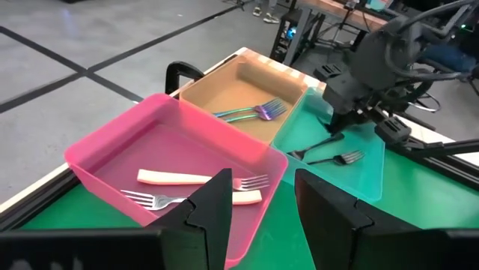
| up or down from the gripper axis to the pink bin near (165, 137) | Down. |
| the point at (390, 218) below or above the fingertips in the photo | Below. |
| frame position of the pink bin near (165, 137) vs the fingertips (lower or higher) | Higher. |
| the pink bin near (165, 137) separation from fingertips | 355 mm. |
